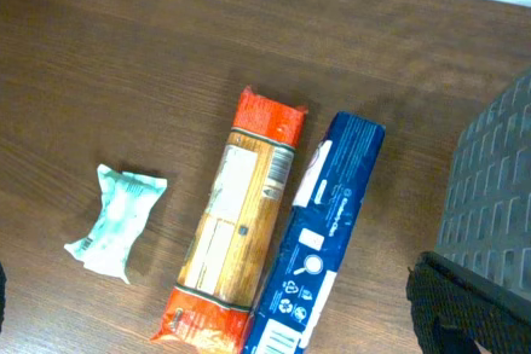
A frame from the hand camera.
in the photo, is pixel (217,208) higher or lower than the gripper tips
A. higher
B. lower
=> A
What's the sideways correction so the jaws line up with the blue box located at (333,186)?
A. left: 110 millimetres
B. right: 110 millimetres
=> B
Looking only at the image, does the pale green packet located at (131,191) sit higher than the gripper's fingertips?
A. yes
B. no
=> A
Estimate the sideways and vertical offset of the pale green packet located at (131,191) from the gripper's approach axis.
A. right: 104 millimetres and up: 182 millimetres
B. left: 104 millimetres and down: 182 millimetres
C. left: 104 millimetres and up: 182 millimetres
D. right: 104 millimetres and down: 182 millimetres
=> B
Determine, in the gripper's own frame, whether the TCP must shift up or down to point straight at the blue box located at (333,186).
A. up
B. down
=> B
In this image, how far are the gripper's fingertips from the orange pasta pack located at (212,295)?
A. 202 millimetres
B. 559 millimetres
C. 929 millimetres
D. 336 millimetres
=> D
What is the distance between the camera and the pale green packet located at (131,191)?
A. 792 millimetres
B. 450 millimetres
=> B
